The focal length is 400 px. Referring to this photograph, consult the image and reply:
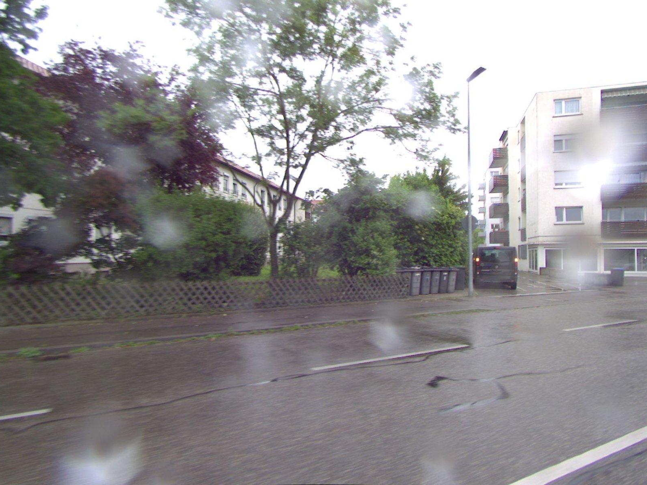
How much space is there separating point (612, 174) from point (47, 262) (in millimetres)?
37430

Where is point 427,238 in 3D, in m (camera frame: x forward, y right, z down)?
(16.33, 4.27, -0.15)

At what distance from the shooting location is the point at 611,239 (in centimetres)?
3058

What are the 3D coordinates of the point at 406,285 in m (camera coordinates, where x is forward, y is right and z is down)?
(13.30, 2.78, 1.38)

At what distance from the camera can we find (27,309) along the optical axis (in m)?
8.34

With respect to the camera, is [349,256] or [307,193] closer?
[349,256]

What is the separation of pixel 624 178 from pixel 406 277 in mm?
29325

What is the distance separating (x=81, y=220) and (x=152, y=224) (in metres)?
1.49

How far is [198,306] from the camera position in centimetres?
1000

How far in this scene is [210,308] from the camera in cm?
1014

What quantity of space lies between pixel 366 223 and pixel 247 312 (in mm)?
5250

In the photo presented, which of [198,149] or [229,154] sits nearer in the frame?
[229,154]

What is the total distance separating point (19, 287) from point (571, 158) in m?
35.5

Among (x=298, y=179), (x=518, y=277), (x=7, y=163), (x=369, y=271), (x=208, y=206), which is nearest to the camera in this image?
(x=7, y=163)

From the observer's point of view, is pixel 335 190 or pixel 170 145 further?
pixel 335 190

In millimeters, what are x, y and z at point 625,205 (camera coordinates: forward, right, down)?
(35988, 27315, -3200)

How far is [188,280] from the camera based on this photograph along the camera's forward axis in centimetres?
992

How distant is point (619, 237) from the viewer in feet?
99.8

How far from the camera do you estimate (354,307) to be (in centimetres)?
1095

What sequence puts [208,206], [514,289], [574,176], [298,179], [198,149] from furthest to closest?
1. [574,176]
2. [514,289]
3. [198,149]
4. [298,179]
5. [208,206]

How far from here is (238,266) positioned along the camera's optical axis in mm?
20817

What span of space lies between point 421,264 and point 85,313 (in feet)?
36.8

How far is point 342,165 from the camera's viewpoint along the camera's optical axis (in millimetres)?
13260
